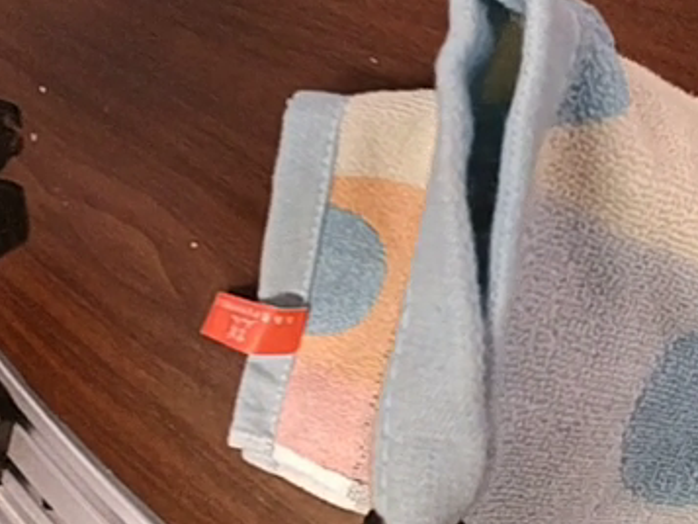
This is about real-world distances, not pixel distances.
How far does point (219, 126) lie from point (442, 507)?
175 mm

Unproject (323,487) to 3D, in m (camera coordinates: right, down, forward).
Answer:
(-0.009, 0.071, 0.201)

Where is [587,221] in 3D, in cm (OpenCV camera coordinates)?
(4.2, -0.7, 11.2)

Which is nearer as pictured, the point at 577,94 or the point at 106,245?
the point at 577,94

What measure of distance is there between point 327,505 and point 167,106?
0.507ft

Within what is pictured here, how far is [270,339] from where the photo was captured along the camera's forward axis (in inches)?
7.70

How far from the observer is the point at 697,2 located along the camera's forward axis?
0.155 metres

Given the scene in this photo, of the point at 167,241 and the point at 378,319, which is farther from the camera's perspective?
the point at 167,241

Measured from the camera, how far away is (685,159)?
108 mm

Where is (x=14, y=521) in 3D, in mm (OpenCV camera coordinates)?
(-167, 132, 287)

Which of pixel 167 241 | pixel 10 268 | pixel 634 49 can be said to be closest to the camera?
pixel 634 49

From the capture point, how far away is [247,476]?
0.734 feet

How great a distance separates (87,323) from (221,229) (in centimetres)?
8.2

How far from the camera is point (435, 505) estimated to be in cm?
8.6

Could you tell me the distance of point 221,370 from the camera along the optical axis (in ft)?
0.749

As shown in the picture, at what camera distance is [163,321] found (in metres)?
0.241

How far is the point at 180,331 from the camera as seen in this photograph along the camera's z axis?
237 mm

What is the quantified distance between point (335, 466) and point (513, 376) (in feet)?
0.315

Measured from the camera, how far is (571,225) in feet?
0.369

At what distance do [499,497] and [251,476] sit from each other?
4.79 inches

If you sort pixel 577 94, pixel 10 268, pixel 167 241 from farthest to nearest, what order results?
pixel 10 268
pixel 167 241
pixel 577 94
